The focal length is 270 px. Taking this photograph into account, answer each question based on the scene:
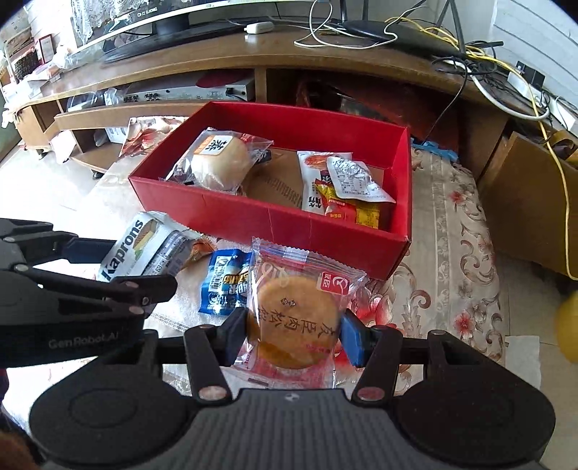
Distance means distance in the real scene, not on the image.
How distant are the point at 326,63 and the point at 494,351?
1.317 ft

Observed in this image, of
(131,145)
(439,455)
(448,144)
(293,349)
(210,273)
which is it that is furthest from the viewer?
(448,144)

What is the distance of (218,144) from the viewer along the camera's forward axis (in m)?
0.240

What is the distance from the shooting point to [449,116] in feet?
1.471

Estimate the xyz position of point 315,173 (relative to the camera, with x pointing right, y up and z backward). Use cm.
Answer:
(2.7, 8.9, -30.1)

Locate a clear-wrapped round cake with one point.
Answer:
(294,318)

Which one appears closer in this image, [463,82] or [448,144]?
[463,82]

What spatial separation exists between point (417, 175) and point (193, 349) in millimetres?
354

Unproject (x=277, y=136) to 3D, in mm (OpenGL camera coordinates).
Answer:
(-20, 162, -355)

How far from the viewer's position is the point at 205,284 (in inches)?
9.50

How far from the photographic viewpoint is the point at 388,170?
0.338 metres

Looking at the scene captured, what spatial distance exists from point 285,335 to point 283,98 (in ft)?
1.408

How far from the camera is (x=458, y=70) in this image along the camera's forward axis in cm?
28.6

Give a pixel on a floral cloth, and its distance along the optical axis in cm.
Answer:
[452,282], 24.6 cm

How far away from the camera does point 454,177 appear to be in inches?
12.77

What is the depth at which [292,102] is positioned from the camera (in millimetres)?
420

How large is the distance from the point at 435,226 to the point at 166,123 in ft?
1.532

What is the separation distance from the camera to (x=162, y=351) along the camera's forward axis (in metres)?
0.081

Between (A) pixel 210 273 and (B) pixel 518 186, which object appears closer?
(A) pixel 210 273

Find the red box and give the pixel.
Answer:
(275, 221)
